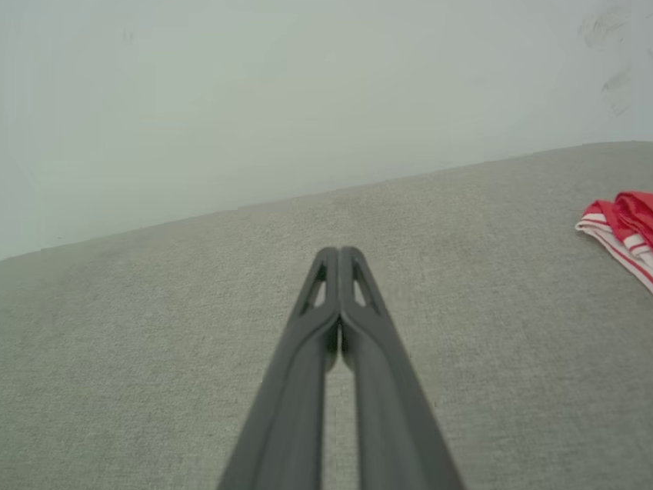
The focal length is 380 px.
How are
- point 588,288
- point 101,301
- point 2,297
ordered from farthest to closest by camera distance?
1. point 2,297
2. point 101,301
3. point 588,288

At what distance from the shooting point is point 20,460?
244 mm

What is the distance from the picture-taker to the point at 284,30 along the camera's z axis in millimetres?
582

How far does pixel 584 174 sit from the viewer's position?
377 mm

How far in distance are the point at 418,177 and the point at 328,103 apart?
0.822 ft

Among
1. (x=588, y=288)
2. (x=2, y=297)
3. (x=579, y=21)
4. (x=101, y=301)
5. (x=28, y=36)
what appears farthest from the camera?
(x=28, y=36)

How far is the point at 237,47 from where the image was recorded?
0.602 meters

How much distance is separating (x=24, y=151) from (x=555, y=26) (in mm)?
992

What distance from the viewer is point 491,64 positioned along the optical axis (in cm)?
57.3

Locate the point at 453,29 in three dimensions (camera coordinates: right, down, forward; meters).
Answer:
(0.193, -0.329, 0.554)

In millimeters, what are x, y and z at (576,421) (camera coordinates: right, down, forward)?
(125, 89, 184)

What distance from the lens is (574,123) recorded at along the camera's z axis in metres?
0.604

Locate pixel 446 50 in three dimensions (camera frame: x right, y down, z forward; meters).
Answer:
(0.187, -0.304, 0.570)

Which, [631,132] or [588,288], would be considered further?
[631,132]

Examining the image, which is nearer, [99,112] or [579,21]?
[579,21]

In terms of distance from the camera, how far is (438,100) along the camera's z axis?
2.002 feet

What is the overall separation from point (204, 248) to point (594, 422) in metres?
0.373

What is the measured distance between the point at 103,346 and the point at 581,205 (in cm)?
43.3

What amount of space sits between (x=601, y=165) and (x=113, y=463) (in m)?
0.504

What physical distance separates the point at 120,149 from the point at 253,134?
27.3cm

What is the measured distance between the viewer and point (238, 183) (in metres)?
0.730

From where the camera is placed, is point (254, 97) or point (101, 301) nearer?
point (101, 301)

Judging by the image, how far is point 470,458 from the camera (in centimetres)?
18.3
